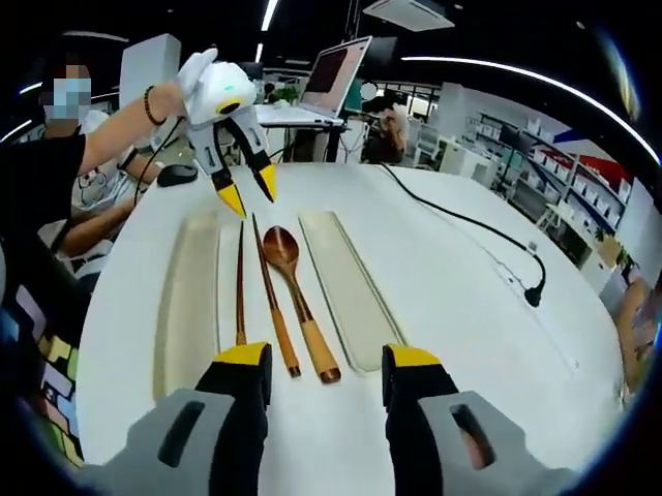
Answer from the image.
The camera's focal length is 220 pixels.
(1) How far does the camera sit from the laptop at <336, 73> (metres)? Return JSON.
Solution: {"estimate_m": 0.435}
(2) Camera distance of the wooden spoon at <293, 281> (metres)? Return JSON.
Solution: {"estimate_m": 0.208}
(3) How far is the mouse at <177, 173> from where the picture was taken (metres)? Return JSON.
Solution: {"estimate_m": 0.350}
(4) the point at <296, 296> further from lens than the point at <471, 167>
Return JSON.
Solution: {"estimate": false}
